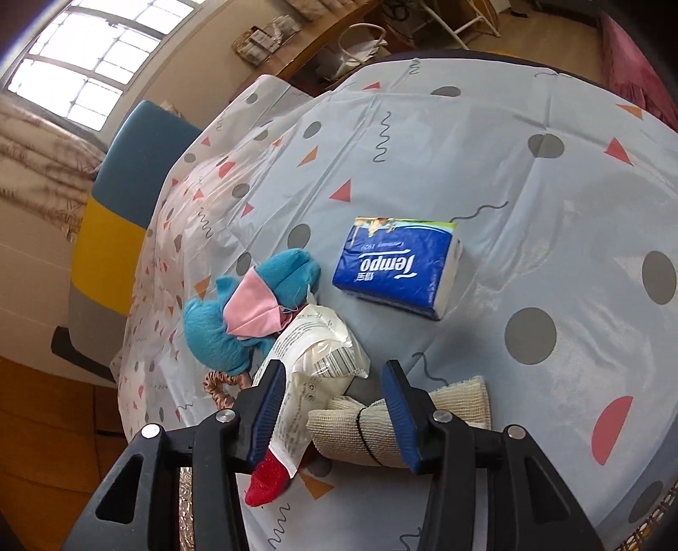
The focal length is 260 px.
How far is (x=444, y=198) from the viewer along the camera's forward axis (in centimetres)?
16.5

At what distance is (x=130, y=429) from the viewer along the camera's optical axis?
510 mm

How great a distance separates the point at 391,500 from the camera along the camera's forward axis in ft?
0.42

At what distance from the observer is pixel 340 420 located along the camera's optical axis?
13.3 cm

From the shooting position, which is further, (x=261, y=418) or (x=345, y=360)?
(x=345, y=360)

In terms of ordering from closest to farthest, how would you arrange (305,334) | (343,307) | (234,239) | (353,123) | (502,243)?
1. (502,243)
2. (305,334)
3. (343,307)
4. (353,123)
5. (234,239)

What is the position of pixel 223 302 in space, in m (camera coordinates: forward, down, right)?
(0.229, 0.006, -0.102)

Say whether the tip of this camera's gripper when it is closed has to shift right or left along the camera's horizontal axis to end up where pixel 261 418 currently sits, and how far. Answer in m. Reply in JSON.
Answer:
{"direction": "left", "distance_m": 0.026}

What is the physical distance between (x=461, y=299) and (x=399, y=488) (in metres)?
0.13

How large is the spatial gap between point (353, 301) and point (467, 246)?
9.1cm

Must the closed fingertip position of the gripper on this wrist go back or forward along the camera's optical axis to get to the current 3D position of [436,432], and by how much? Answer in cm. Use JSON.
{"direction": "back", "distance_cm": 5.8}

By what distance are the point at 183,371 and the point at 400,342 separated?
35.2 centimetres

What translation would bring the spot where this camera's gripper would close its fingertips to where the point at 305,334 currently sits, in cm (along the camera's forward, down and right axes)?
(4.3, -1.1, -1.9)

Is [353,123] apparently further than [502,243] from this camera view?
Yes

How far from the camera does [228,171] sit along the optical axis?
15.36 inches

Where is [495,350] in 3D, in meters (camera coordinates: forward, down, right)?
(0.122, 0.030, 0.090)

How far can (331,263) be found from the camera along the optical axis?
0.715 feet

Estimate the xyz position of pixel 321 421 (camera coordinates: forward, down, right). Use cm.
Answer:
(14.0, 7.4, -0.7)

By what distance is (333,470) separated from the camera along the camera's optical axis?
162 millimetres

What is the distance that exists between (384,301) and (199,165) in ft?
1.99

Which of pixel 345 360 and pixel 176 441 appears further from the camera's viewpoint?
pixel 345 360

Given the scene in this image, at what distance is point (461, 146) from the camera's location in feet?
0.53

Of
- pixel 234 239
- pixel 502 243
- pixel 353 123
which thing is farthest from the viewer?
pixel 234 239

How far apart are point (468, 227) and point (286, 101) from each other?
1.807ft

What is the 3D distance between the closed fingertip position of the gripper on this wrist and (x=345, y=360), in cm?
2.6

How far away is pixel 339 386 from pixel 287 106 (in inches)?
23.27

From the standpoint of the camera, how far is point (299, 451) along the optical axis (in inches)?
5.85
